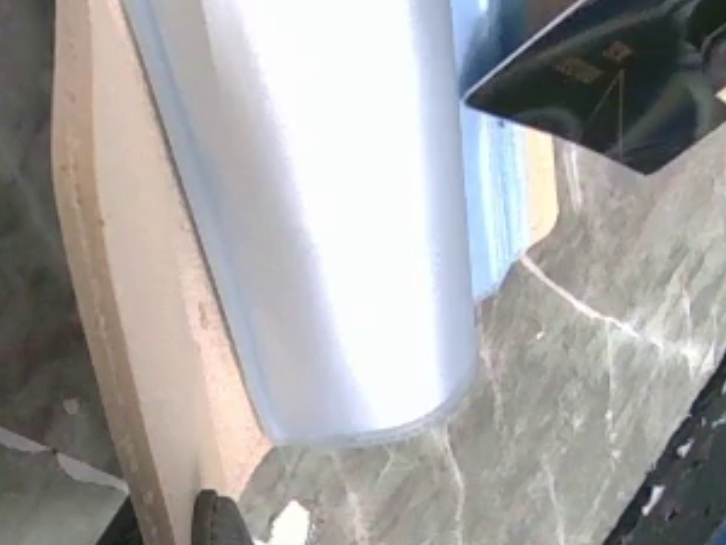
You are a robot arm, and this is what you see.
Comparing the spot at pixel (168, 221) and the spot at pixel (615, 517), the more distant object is the spot at pixel (615, 517).
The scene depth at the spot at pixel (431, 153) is 16.3 cm.
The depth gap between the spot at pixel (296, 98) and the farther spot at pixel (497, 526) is 11.8 cm.
